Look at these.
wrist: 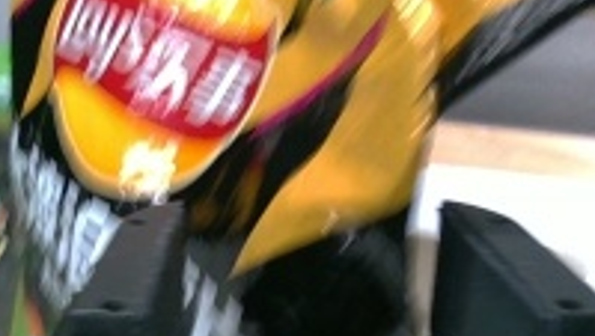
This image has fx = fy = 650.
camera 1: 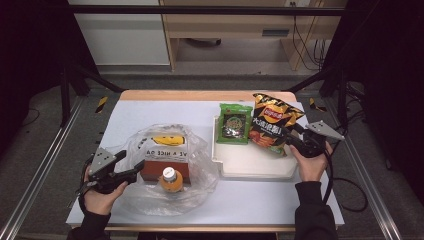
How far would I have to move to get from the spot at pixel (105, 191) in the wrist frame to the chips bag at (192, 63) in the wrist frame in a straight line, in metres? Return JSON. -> {"estimate_m": 0.03}
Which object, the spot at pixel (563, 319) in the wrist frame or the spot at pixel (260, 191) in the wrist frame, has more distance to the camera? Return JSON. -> {"estimate": "spot at pixel (260, 191) in the wrist frame"}
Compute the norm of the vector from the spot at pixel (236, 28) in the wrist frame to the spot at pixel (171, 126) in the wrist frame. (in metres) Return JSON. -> {"estimate_m": 0.02}
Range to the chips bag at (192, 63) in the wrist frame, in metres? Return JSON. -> {"estimate_m": 0.10}
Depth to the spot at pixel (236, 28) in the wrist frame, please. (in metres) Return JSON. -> {"estimate_m": 0.10}
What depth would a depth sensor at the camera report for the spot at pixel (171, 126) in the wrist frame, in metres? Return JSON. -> {"estimate_m": 0.10}
